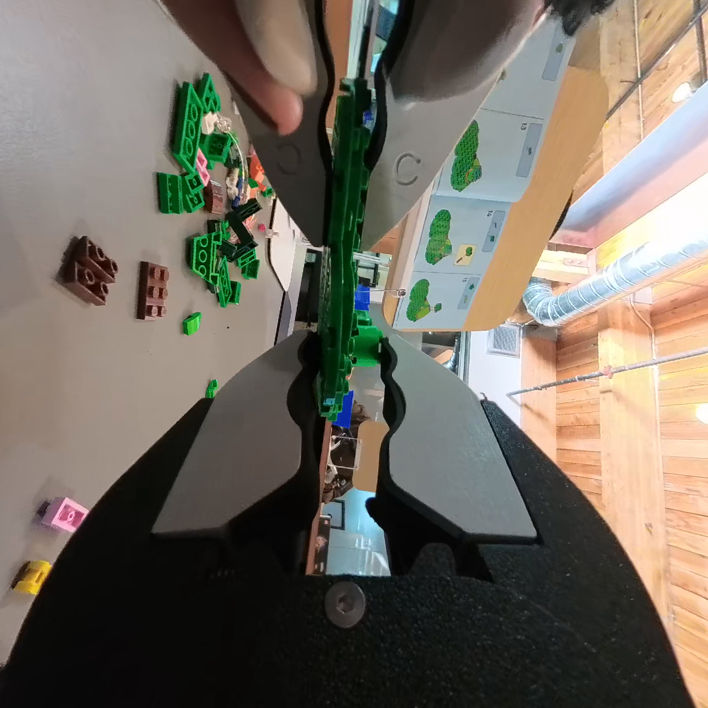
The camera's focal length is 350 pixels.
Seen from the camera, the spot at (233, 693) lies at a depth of 0.040 m.
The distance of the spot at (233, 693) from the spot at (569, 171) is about 0.588 m.
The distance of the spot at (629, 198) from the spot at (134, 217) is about 3.392 m.
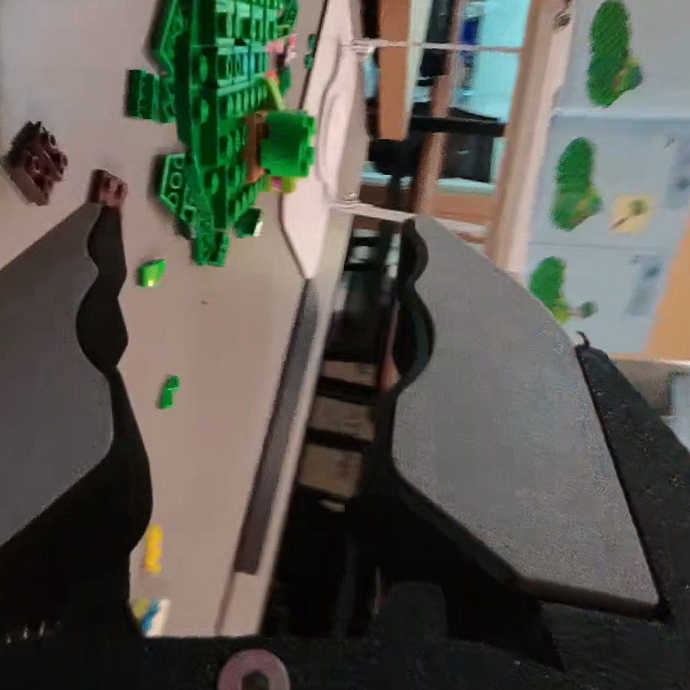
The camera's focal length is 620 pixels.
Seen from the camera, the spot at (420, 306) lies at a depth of 0.100 m.
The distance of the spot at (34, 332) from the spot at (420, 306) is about 0.059 m.
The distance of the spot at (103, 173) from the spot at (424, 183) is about 1.952 m.
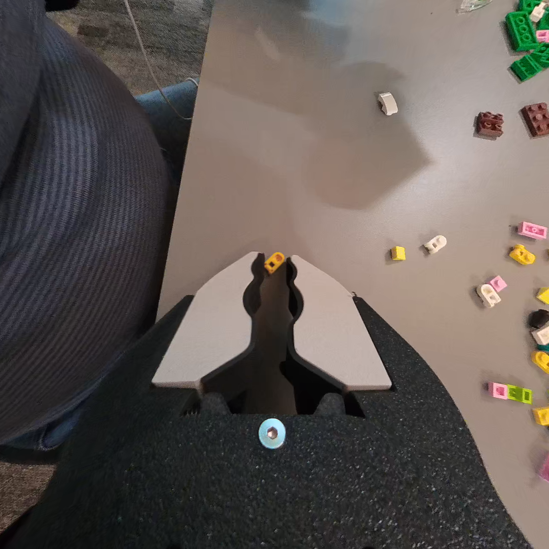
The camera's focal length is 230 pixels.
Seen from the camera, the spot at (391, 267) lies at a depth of 0.150 m.
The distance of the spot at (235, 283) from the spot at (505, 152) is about 0.217 m.
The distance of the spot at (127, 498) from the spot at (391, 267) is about 0.156 m.
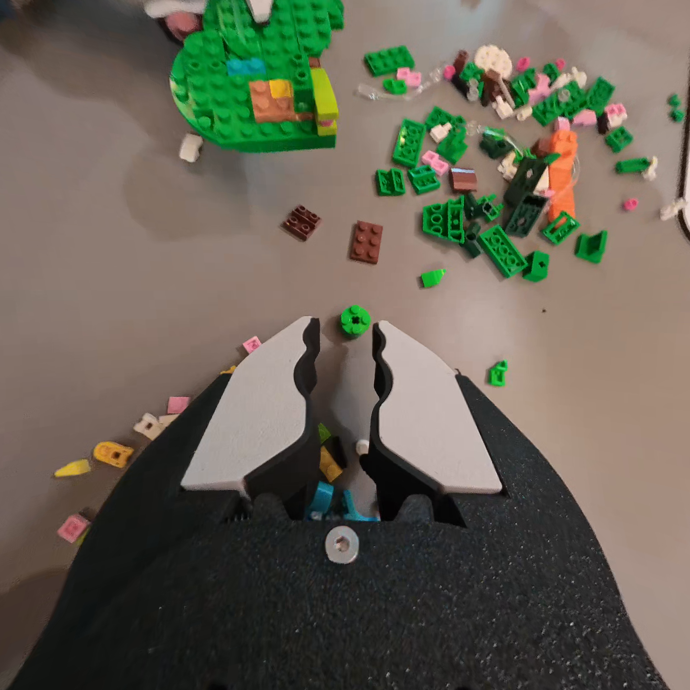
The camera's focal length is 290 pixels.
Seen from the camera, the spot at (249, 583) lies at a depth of 0.045 m.
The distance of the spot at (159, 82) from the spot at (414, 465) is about 0.253 m.
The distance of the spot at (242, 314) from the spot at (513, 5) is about 0.322 m.
